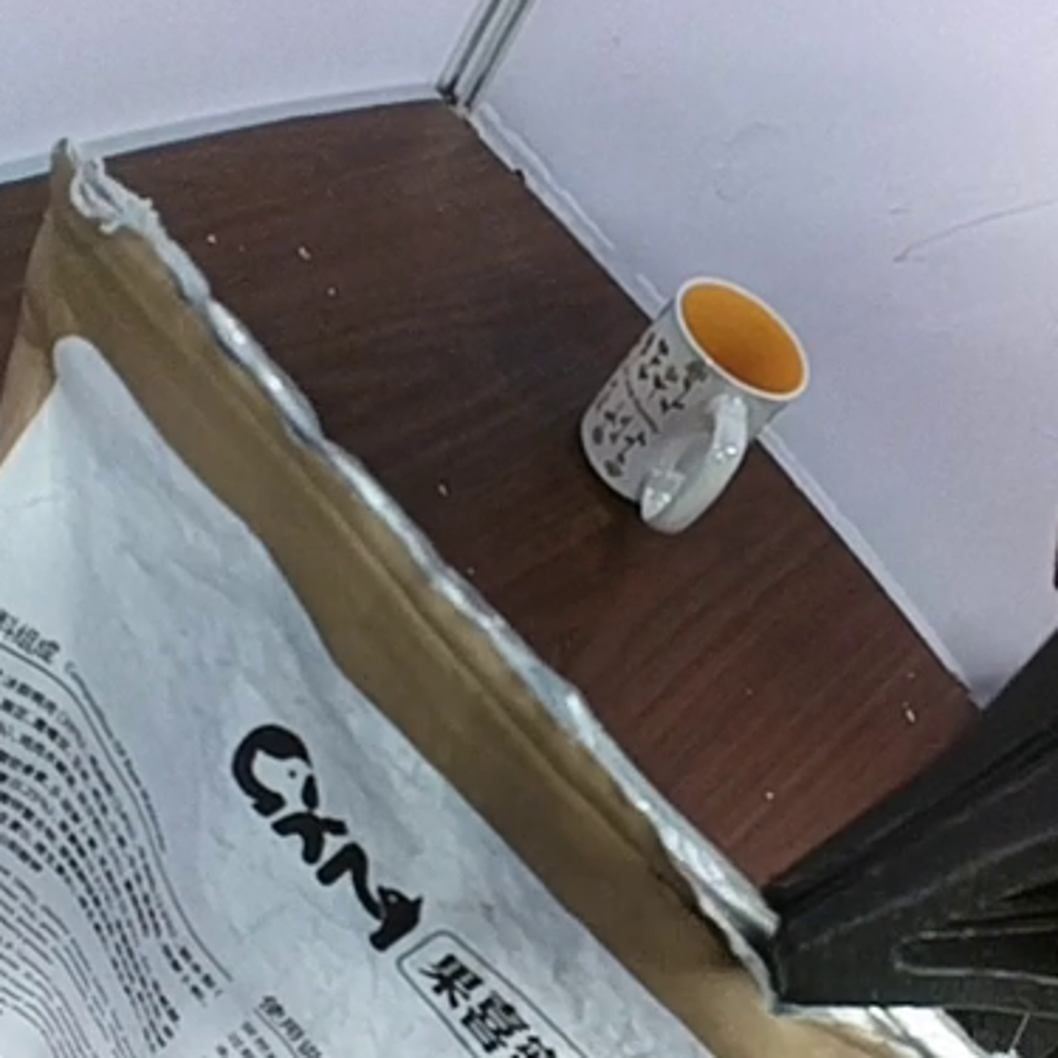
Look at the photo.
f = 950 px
Give an estimate of the overall length of the white mug at (681,455). Give it in centimetres. -> 13.9 centimetres.
What's the distance from my viewpoint to the white mug at (681,455) in centimetres? -> 51.0 centimetres.
